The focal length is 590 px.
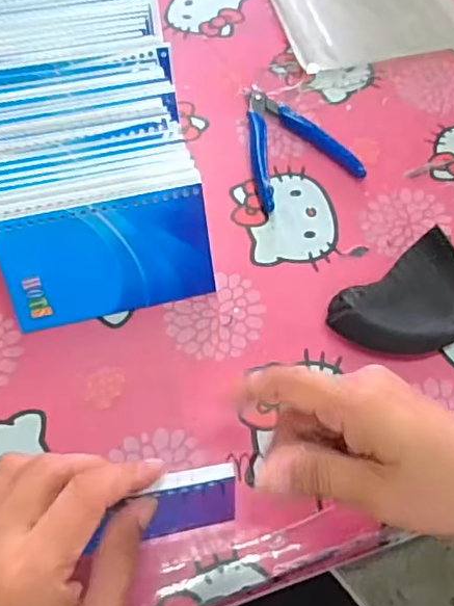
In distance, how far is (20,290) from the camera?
1.225 ft

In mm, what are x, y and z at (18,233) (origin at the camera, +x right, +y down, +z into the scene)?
(-125, -42, 350)

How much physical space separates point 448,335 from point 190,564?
20.5 centimetres

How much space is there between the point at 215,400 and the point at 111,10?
0.974ft

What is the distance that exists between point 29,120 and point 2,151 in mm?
30

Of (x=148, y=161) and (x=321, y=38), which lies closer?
(x=148, y=161)

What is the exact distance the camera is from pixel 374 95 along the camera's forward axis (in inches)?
19.49

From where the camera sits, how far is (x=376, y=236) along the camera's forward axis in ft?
1.424

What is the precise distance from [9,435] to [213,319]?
0.476ft

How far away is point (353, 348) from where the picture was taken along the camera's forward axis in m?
0.395

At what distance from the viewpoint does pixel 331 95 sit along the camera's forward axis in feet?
1.620

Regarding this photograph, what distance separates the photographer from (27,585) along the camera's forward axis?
21.8 centimetres

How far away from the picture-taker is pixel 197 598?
0.332 metres

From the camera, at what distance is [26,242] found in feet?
1.166

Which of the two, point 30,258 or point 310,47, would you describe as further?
point 310,47

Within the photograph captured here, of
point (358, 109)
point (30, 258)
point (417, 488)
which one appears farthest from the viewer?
point (358, 109)

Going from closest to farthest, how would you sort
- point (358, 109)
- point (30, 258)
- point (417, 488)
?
point (417, 488), point (30, 258), point (358, 109)

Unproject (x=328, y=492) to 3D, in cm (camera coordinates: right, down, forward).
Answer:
(4.3, 8.0, 25.9)

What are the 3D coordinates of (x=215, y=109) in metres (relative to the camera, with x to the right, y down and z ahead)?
(-0.010, -0.163, 0.485)

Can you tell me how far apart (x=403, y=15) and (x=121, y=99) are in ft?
1.024

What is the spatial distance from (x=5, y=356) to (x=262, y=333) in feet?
0.553

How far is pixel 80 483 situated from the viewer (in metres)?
0.244

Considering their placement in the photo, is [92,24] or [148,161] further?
[92,24]
